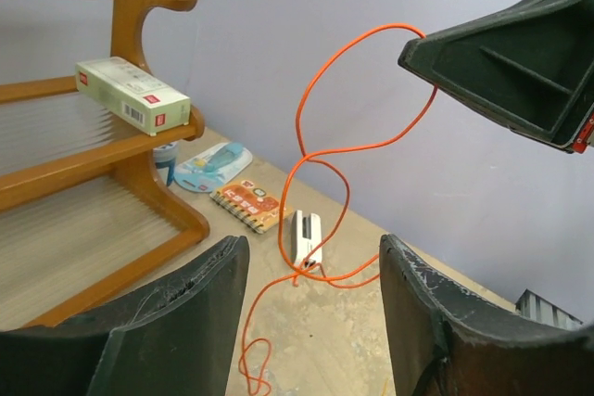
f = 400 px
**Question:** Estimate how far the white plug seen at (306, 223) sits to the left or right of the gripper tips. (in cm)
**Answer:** left 3.1

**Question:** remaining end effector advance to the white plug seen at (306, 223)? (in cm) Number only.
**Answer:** 26.5

